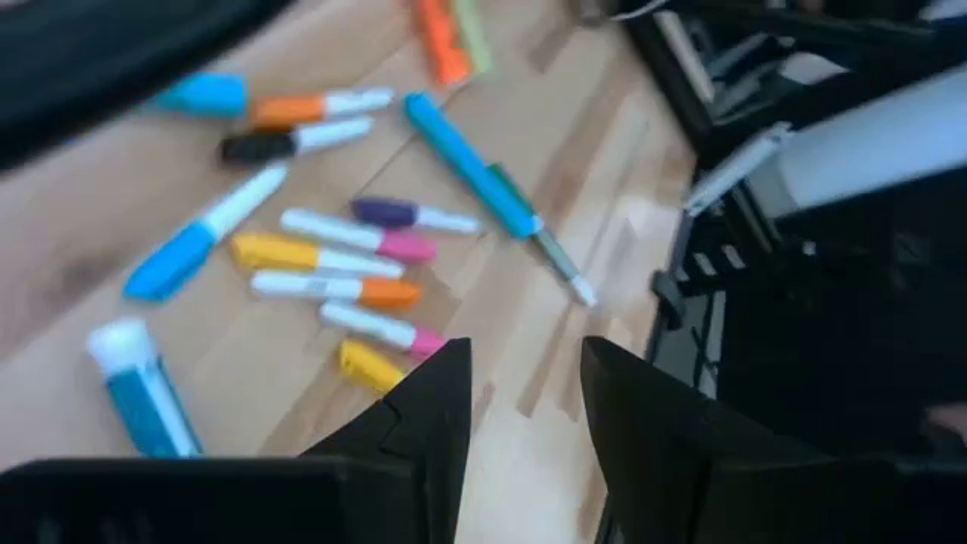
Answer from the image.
If the wrist rolled 180 degrees so the camera is upside down, would the blue marker located at (179, 257) show up to the right or left of the yellow-capped marker located at (367, 367)?
right
Would pulling the orange highlighter located at (441, 30) toward the blue marker located at (179, 257) mean dragging it to the right in the image?
no
If I widen the canvas only on the side where the yellow-capped marker located at (367, 367) lies relative to the gripper, do I extend the right or left edge?
left
In a depth image where larger numbers mean farther from the camera, which would have the larger value, the blue marker located at (179, 257) or the orange highlighter located at (441, 30)?
the orange highlighter
